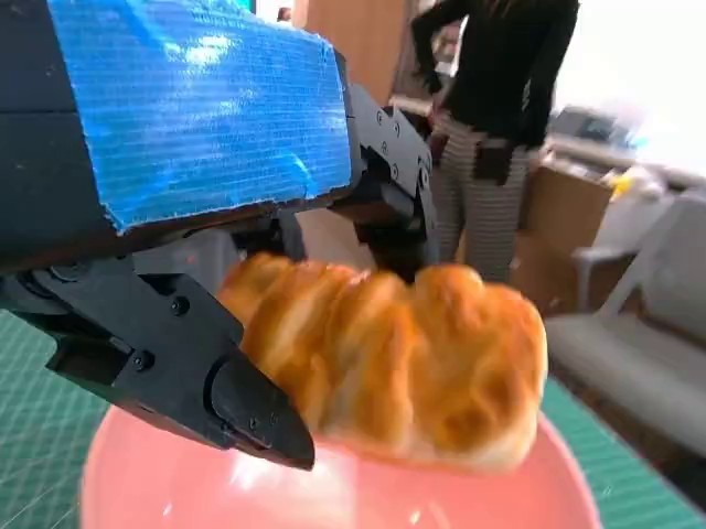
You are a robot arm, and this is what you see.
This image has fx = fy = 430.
1. Looking at this photo, what's the depth of pixel 670,247?
(A) 71.0 centimetres
(B) 177.1 centimetres
(C) 112.2 centimetres
C
2. What's the depth of pixel 705,244 in this frame?
(A) 106.4 centimetres
(B) 163.2 centimetres
A
3. How far does the camera sit from pixel 498,217?
(A) 186.8 centimetres
(B) 64.8 centimetres
(C) 92.2 centimetres
(D) 131.2 centimetres
D
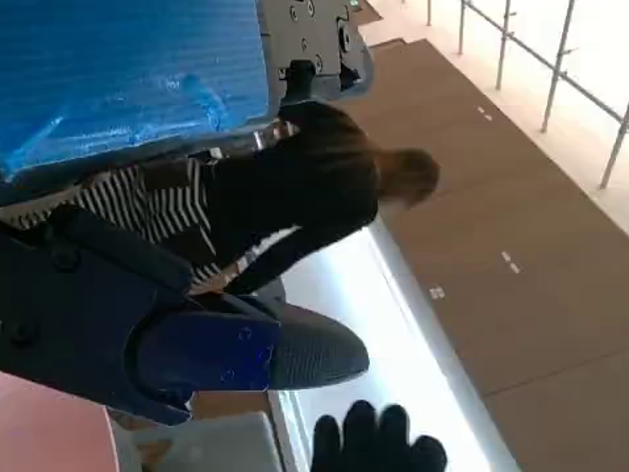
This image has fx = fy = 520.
4. Looking at this photo, what's the depth of pixel 174,442?
(A) 428.2 centimetres
(B) 144.3 centimetres
(C) 248.6 centimetres
(D) 83.8 centimetres
B
5. What's the depth of pixel 492,122 in this frame?
(A) 294.1 centimetres
(B) 170.4 centimetres
A
6. How far does the camera sit from pixel 144,459?
(A) 88.9 centimetres
(B) 383.0 centimetres
(C) 144.7 centimetres
(D) 235.4 centimetres
C
